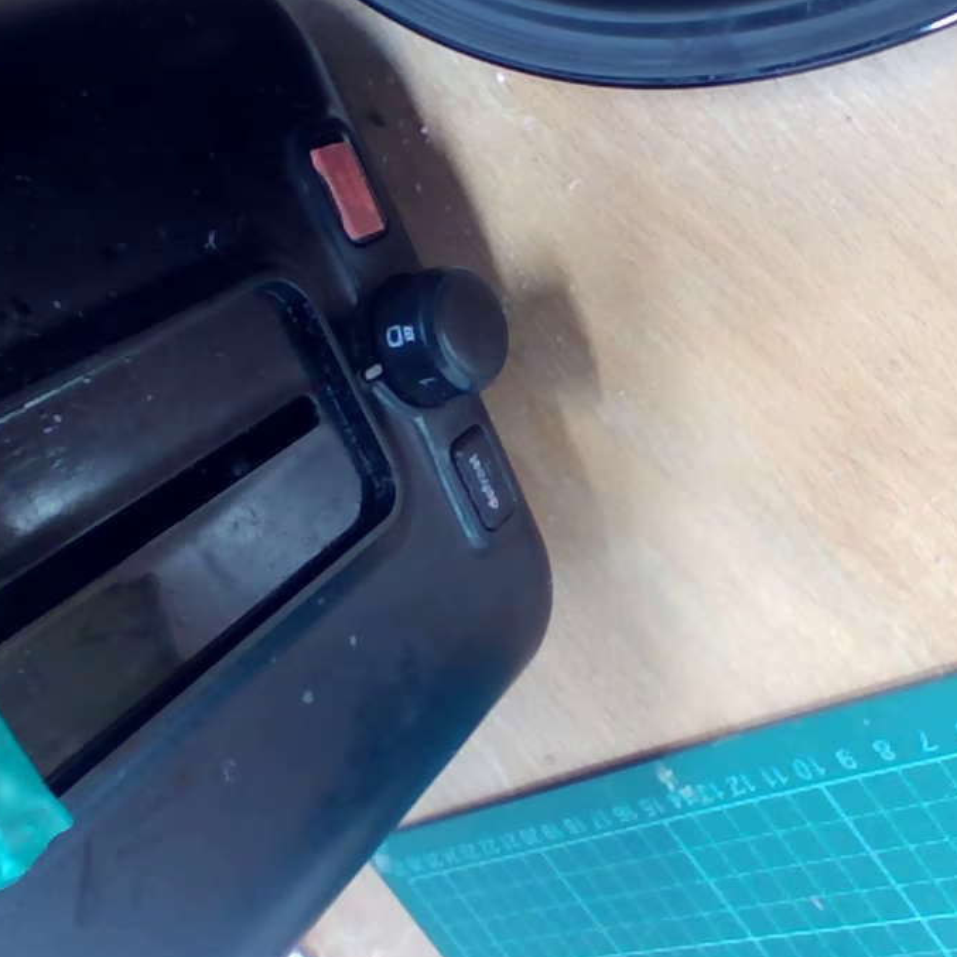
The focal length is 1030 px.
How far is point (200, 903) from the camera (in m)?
0.228
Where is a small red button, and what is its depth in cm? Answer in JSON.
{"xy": [332, 159], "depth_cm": 29.2}
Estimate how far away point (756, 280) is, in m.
0.291
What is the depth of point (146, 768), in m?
0.220
